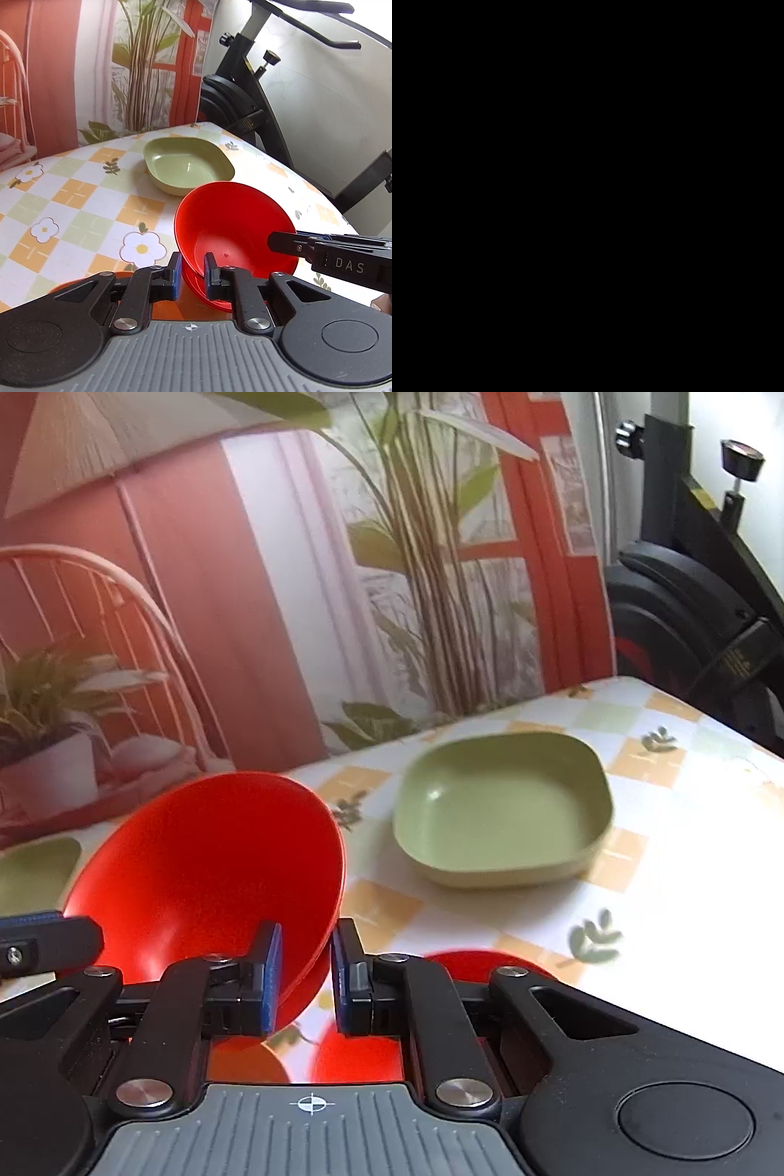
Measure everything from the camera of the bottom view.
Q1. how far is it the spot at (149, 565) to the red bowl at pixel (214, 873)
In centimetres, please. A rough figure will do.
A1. 43 centimeters

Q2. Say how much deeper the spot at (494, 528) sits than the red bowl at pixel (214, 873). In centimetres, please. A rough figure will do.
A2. 37 centimeters

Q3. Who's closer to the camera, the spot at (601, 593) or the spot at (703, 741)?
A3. the spot at (703, 741)

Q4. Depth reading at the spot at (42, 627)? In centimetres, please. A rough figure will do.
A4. 48 centimeters

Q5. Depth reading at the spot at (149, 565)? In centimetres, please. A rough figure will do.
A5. 49 centimeters

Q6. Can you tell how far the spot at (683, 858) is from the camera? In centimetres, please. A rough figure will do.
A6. 33 centimeters

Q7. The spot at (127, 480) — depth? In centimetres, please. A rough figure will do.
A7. 43 centimeters

